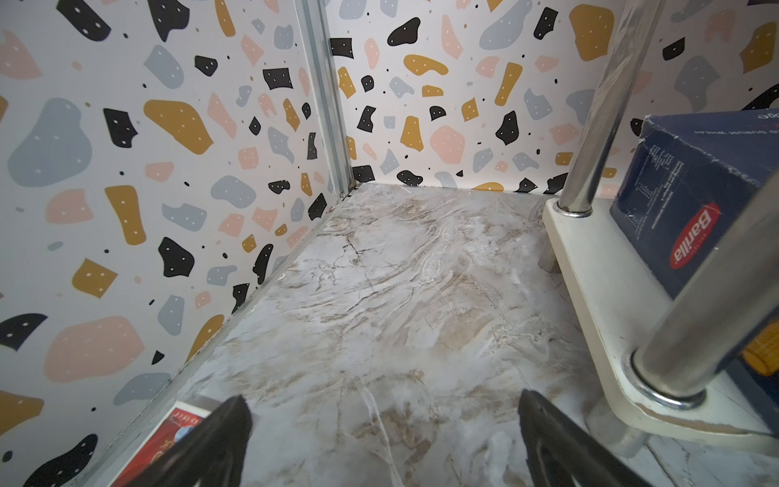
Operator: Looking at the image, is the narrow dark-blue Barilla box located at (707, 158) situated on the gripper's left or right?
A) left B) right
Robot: B
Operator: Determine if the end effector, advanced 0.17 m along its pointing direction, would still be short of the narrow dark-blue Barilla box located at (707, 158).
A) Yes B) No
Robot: B
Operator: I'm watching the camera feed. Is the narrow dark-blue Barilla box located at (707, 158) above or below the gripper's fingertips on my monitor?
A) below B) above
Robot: B
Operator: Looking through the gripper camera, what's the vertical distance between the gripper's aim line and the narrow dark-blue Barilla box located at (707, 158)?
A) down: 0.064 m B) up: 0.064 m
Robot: B
